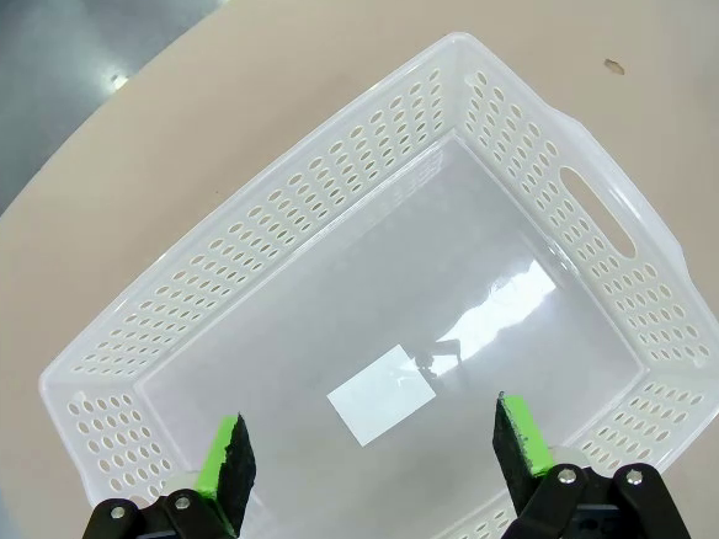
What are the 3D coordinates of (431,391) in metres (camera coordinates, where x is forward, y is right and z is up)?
(0.244, 0.041, -0.069)

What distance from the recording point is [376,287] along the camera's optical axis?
10.08 inches

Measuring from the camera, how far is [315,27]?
0.957ft

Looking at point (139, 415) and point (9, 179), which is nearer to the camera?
point (139, 415)

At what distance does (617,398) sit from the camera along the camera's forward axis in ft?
0.783

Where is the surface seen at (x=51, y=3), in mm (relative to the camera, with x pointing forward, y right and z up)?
(1361, -1334, 1185)

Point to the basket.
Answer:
(603, 211)

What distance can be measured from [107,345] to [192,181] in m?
0.121

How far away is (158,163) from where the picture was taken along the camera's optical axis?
0.909 feet

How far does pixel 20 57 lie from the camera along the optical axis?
4.308ft

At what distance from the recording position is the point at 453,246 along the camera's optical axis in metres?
0.259

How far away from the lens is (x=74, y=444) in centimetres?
18.1

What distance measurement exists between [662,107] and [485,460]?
11.33 inches

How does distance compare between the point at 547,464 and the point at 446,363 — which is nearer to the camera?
the point at 547,464

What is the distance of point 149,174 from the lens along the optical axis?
0.276 metres

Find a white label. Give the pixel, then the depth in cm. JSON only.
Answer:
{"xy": [381, 395], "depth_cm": 24.5}

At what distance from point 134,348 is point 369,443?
0.143 m

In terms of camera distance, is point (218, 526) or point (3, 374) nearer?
point (218, 526)

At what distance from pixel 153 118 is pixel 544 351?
0.303 metres
